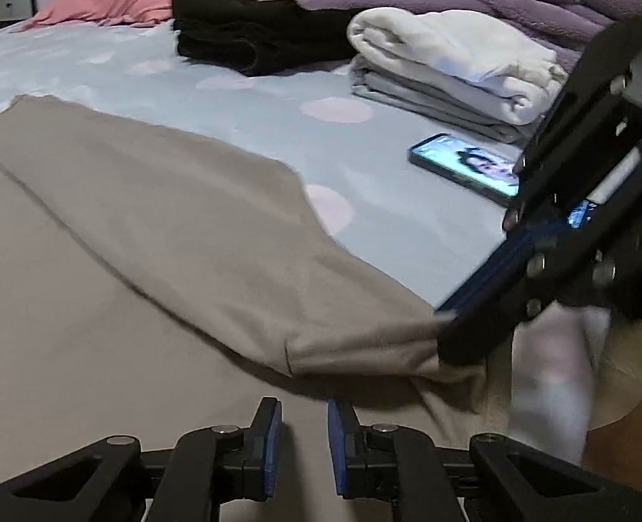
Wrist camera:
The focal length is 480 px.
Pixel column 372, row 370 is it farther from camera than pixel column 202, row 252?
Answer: nope
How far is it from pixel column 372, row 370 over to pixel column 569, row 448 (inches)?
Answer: 4.0 inches
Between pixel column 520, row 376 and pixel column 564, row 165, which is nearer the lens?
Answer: That would be pixel column 564, row 165.
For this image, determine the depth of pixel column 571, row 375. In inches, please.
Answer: The camera is 8.2 inches from pixel column 571, row 375.
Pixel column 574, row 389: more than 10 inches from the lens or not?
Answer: nope
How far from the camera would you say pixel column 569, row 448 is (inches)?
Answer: I'd say 7.0 inches.
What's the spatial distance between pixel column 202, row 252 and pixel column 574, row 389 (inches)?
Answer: roughly 7.9 inches
